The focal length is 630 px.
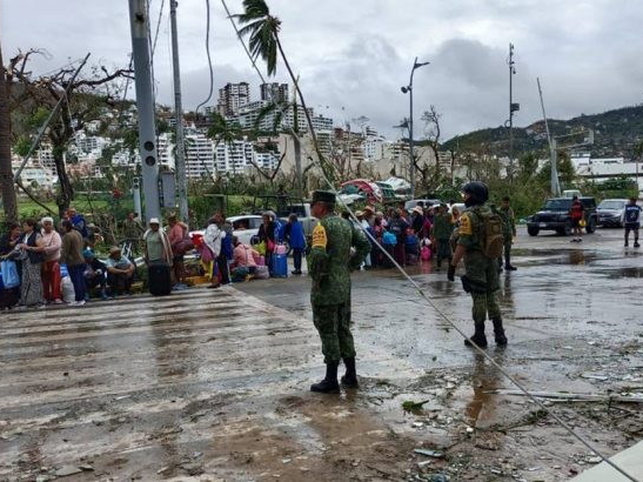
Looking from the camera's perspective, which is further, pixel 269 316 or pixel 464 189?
pixel 269 316

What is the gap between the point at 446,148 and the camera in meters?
57.8

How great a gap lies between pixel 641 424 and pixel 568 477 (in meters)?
1.20

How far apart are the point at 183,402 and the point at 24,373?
7.54 ft

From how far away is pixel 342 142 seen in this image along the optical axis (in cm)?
4525

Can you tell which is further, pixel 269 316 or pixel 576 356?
pixel 269 316

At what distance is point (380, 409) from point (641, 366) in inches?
116

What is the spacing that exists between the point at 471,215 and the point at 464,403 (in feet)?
8.30

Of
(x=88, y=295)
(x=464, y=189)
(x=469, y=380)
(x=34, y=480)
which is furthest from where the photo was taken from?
(x=88, y=295)

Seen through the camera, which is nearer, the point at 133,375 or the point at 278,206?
the point at 133,375

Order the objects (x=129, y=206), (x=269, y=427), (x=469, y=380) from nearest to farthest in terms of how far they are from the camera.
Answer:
(x=269, y=427) → (x=469, y=380) → (x=129, y=206)

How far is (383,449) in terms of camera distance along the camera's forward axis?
4.38m

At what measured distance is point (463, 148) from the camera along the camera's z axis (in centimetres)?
4949

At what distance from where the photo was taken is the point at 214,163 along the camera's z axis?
35679 mm

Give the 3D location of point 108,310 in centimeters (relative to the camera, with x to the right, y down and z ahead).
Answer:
(-366, 120, 1080)

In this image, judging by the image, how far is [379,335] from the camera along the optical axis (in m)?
8.13

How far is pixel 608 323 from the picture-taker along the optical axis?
8610 millimetres

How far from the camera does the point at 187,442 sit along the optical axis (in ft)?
15.0

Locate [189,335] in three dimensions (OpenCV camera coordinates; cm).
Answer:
(-176, 126, 839)

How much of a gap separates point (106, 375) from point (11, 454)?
2.03 meters

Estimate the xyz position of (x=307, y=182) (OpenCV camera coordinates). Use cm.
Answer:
(-91, -373, 4043)

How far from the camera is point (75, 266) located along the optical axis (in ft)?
38.3

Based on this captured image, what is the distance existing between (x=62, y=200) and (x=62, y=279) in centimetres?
1163
